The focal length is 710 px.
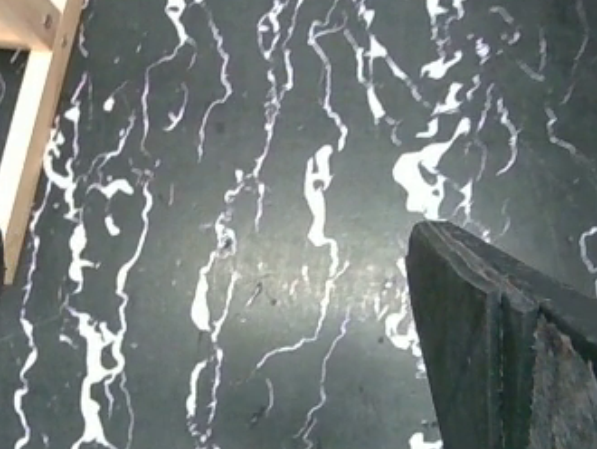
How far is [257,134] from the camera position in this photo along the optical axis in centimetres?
38.1

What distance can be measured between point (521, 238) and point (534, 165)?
38 mm

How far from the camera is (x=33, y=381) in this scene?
1.202 feet

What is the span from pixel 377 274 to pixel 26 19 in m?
0.216

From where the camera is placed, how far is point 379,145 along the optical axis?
0.379 metres

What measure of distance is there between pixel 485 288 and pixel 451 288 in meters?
0.016

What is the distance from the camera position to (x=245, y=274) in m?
0.372

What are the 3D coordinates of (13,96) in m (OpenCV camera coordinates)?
(-0.162, -0.072, 0.388)

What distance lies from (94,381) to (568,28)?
0.312 m

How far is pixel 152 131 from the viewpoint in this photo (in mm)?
383

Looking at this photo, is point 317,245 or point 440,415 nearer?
point 440,415

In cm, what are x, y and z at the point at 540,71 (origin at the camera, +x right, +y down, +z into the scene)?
(12.8, -8.2, 38.2)

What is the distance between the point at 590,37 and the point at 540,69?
0.108 ft

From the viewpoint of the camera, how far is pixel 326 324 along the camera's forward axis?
1.206ft

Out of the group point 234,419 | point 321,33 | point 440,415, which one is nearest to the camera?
point 440,415

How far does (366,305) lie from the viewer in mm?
368

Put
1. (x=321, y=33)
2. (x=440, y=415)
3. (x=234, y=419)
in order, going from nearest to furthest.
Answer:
1. (x=440, y=415)
2. (x=234, y=419)
3. (x=321, y=33)

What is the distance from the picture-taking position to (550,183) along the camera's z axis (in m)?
0.374

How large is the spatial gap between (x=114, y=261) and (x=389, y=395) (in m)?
0.155

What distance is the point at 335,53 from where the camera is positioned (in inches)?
15.22

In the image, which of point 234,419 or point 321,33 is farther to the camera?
point 321,33

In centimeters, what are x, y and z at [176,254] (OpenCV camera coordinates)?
(-6.4, 1.5, 37.4)
